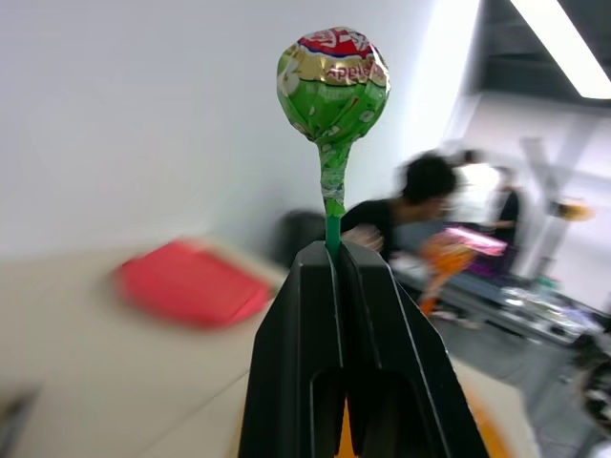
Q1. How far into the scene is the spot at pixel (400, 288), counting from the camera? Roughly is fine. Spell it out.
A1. seven centimetres

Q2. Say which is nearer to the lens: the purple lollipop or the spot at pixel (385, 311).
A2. not visible

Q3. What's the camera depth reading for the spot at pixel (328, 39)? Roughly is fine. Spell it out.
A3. ten centimetres

